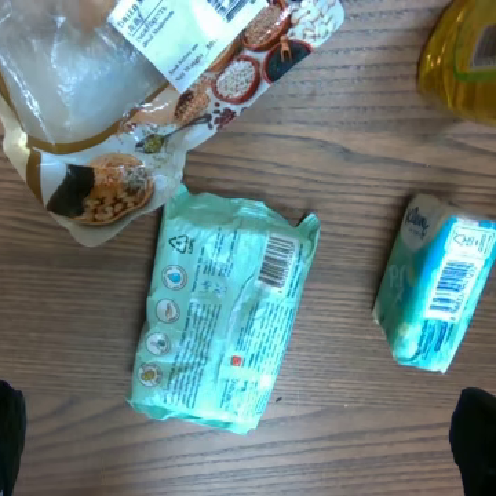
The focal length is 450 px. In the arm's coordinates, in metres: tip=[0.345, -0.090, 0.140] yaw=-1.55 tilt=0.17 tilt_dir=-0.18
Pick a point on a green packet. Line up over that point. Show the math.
Green packet: pixel (234, 255)
Where the gripper would land: (224, 244)
Error right in the picture ≈ 0.005 m
Error up in the picture ≈ -0.005 m
Picture right, in the arm's axes = (cos(yaw), sin(yaw)) = (cos(-1.55), sin(-1.55)) = (0.021, -1.000)
Picture up, in the arm's axes = (-sin(yaw), cos(yaw)) = (1.000, 0.021)
Move = error right × picture right + error up × picture up = 0.005 × (0.021, -1.000) + (-0.005) × (1.000, 0.021) = (-0.005, -0.005) m
Target = tip + move = (0.345, -0.090) + (-0.005, -0.005) = (0.340, -0.095) m
Distance to move = √((-0.005)² + (-0.005)²) = 0.007 m
Already lined up (within 0.02 m)? 0.007 < 0.02, so yes
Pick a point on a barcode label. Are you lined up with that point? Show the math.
Barcode label: pixel (280, 252)
Where the gripper would land: (224, 244)
Error right in the picture ≈ 0.027 m
Error up in the picture ≈ -0.005 m
Picture right, in the arm's axes = (cos(yaw), sin(yaw)) = (cos(-1.55), sin(-1.55)) = (0.021, -1.000)
Picture up, in the arm's axes = (-sin(yaw), cos(yaw)) = (1.000, 0.021)
Move = error right × picture right + error up × picture up = 0.027 × (0.021, -1.000) + (-0.005) × (1.000, 0.021) = (-0.004, -0.027) m
Target = tip + move = (0.345, -0.090) + (-0.004, -0.027) = (0.341, -0.117) m
Distance to move = √((-0.004)² + (-0.027)²) = 0.027 m
Lined up (within 0.02 m)? 0.027 ≥ 0.02, so no
